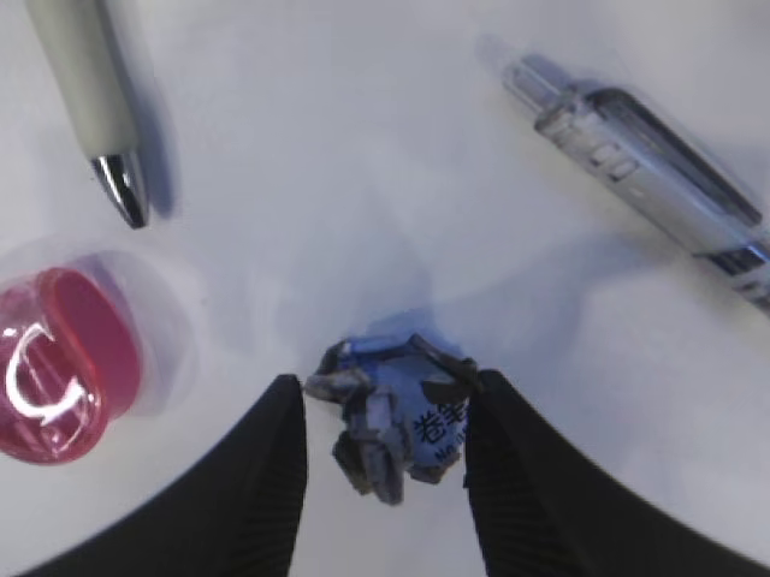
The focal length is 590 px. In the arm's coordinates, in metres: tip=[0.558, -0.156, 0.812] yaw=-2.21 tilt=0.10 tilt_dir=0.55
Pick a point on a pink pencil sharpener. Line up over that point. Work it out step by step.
Pink pencil sharpener: at (54, 379)
Spot straight below the gripper: (381, 389)
Error right in the image ≈ -0.070 m
Error up in the image ≈ -0.001 m
Image right, in the arm's axes = (cos(yaw), sin(yaw)) = (cos(-2.21), sin(-2.21)) = (-0.597, -0.803)
Image up, in the arm's axes = (-sin(yaw), cos(yaw)) = (0.803, -0.597)
Move = error right * image right + error up * image up = -0.070 * (-0.597, -0.803) + (-0.001) * (0.803, -0.597) = (0.041, 0.057) m
Goal = tip + move = (0.558, -0.156) + (0.041, 0.057) = (0.599, -0.099) m
Length of the move = sqrt(0.041^2 + 0.057^2) = 0.070 m
Lined up before moving (within 0.02 m)? 0.070 >= 0.02, so no
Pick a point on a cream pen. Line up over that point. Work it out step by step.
Cream pen: at (84, 84)
Spot straight below the gripper: (381, 389)
Error right in the image ≈ -0.059 m
Error up in the image ≈ 0.059 m
Image right, in the arm's axes = (cos(yaw), sin(yaw)) = (cos(-2.21), sin(-2.21)) = (-0.597, -0.803)
Image up, in the arm's axes = (-sin(yaw), cos(yaw)) = (0.803, -0.597)
Move = error right * image right + error up * image up = -0.059 * (-0.597, -0.803) + 0.059 * (0.803, -0.597) = (0.083, 0.012) m
Goal = tip + move = (0.558, -0.156) + (0.083, 0.012) = (0.641, -0.144) m
Length of the move = sqrt(0.083^2 + 0.012^2) = 0.084 m
Lined up before moving (within 0.02 m)? 0.084 >= 0.02, so no
